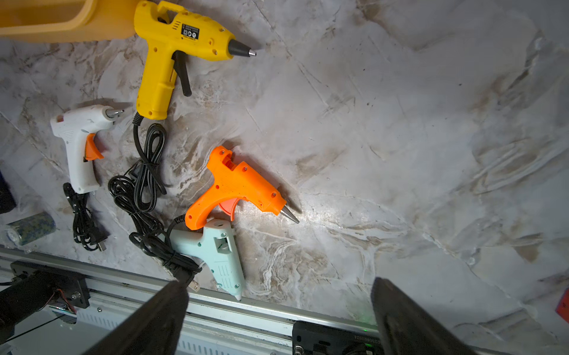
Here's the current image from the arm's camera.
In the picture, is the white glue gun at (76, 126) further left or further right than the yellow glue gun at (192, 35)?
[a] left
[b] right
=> [a]
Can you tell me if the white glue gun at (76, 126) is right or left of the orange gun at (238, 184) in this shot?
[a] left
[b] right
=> [a]
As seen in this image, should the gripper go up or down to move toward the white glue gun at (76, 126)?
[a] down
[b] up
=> [b]
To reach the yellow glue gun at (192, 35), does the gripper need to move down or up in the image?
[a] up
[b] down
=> [a]
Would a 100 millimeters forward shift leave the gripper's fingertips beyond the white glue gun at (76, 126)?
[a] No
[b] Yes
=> [a]
